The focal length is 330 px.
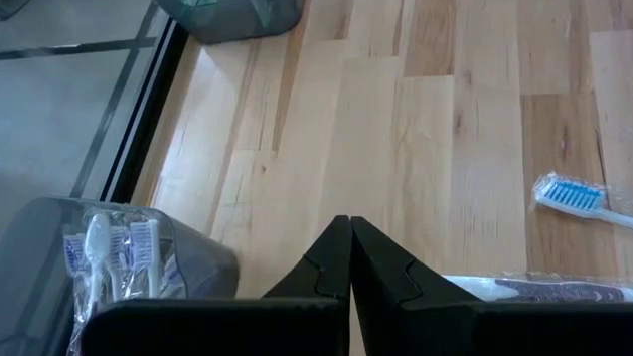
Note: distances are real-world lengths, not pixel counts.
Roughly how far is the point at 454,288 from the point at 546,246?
0.566ft

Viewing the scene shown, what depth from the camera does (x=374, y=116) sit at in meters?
0.26

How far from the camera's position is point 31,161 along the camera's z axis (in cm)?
177.7

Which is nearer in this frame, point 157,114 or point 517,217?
point 517,217

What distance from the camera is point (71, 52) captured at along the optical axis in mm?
2043

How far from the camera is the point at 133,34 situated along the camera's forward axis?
1.92m

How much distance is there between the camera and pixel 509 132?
222 mm

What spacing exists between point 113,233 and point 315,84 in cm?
19.1

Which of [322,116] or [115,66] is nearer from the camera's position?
[322,116]

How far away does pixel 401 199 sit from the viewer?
0.23 m

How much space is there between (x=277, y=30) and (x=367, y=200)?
196 mm

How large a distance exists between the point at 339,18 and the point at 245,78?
10.6 cm

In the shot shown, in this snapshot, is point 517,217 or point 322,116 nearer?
point 517,217

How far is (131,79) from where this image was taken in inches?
70.17

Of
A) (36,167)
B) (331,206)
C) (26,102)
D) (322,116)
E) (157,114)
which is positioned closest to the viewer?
(331,206)

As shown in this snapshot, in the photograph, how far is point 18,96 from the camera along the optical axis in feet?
6.68

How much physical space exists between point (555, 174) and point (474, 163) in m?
0.05

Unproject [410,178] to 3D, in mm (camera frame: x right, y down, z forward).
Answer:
(67, 0, 232)

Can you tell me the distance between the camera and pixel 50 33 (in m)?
2.19

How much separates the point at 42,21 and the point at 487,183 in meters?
3.07

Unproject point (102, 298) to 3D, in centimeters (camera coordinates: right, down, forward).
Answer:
(-12.5, 7.0, 18.9)

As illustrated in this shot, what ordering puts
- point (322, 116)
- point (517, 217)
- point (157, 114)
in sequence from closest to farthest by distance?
1. point (517, 217)
2. point (322, 116)
3. point (157, 114)

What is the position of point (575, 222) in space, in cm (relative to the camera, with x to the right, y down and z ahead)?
(15.5, 2.7, 19.1)
